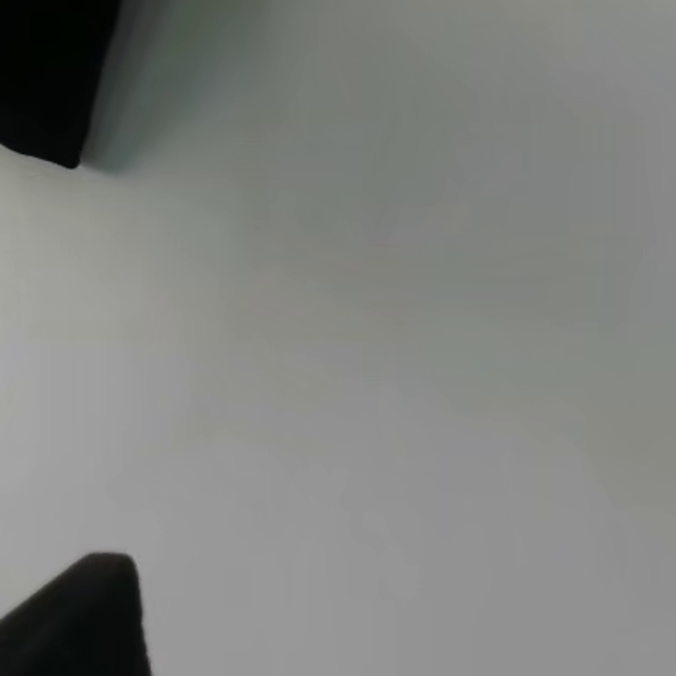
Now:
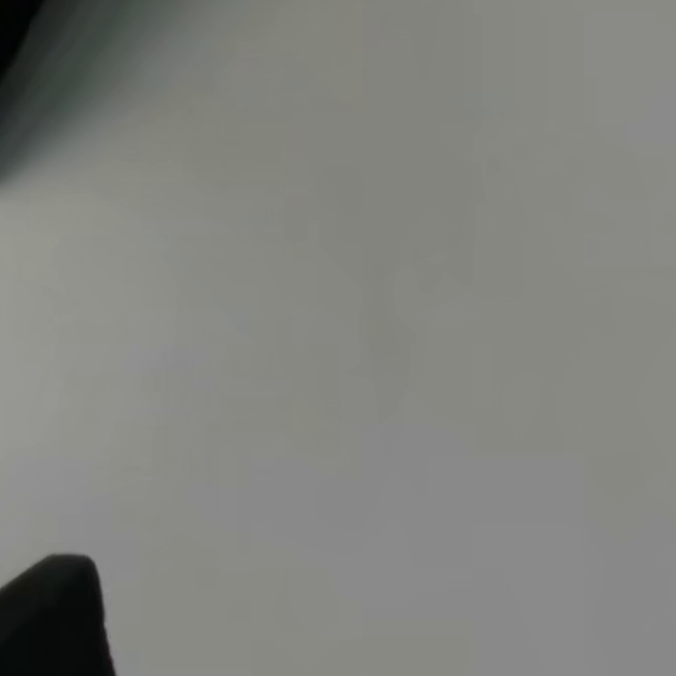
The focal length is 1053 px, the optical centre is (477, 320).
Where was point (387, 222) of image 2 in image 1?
[412, 214]
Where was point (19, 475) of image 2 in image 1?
[42, 463]
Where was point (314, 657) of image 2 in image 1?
[336, 645]
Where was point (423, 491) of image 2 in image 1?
[446, 486]
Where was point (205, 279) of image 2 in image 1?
[227, 270]
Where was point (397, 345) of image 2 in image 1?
[421, 340]
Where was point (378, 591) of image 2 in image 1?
[400, 583]
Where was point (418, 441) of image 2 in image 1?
[441, 436]
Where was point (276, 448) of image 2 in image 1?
[299, 440]
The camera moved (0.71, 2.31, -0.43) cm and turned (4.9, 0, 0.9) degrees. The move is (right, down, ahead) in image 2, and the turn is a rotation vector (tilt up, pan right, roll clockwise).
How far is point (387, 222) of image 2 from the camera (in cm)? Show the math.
Match in image 1: (412, 214)
Lens distortion: small
Corrected for the turn = (412, 214) rotated by (-4.9, 0, -0.9) degrees = (411, 305)
Disparity in y = 305 − 222 = 83 px
Pixels from centre = 305 − 320 = -15 px
Depth = (focal length × move down − pixels from centre × move ahead) ÷ disparity = (1053 × 2.31 − (-15) × (-0.43)) ÷ 83 = (2432.43 − 6.45) ÷ 83 = 2425.98 ÷ 83 = 29.2 cm
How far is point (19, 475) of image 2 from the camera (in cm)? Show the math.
Match in image 1: (42, 463)
Lens distortion: small
Corrected for the turn = (42, 463) rotated by (-4.9, 0, -0.9) degrees = (38, 563)
Disparity in y = 563 − 475 = 88 px
Pixels from centre = 563 − 320 = 243 px
Depth = (focal length × move down − pixels from centre × move ahead) ÷ disparity = (1053 × 2.31 − 243 × (-0.43)) ÷ 88 = (2432.43 − (-104.49)) ÷ 88 = 2536.92 ÷ 88 = 28.8 cm
